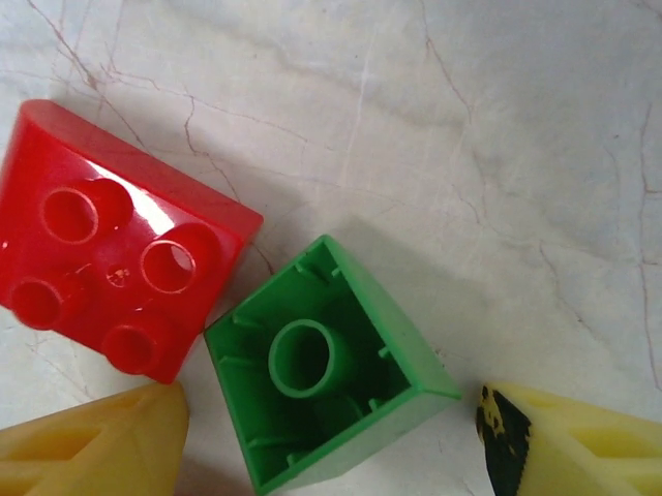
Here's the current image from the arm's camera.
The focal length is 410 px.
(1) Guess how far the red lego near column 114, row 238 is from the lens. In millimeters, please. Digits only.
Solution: 66
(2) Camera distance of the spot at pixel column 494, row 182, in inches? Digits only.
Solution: 3.1
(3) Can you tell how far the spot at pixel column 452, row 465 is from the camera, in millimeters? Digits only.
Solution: 97
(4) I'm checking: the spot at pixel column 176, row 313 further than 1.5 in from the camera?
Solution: Yes
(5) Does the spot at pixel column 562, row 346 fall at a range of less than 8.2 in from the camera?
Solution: Yes
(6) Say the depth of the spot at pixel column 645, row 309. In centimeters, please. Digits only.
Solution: 8.5
